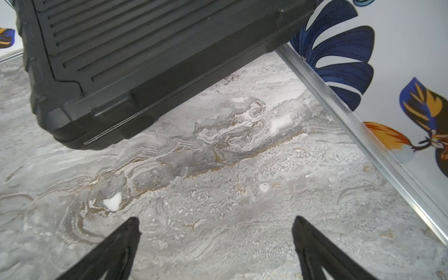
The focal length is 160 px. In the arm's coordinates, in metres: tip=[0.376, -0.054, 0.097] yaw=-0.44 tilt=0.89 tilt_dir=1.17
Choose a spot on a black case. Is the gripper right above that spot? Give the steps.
Black case: pixel (119, 59)
Going straight down, the gripper lands at: (220, 220)
Error right in the image ~ -0.101 m
Error up in the image ~ 0.138 m
Image right, in the arm's axes = (cos(yaw), sin(yaw)) = (cos(-0.44), sin(-0.44)) = (0.905, -0.426)
Image up, in the arm's axes = (-sin(yaw), cos(yaw)) = (0.426, 0.905)
Move = error right * image right + error up * image up = -0.101 * (0.905, -0.426) + 0.138 * (0.426, 0.905) = (-0.033, 0.168) m
Target = tip + move = (0.376, -0.054) + (-0.033, 0.168) = (0.343, 0.114) m
Distance to move = sqrt((-0.033)**2 + 0.168**2) = 0.171 m
Lined up (within 0.02 m)? 0.171 >= 0.02, so no
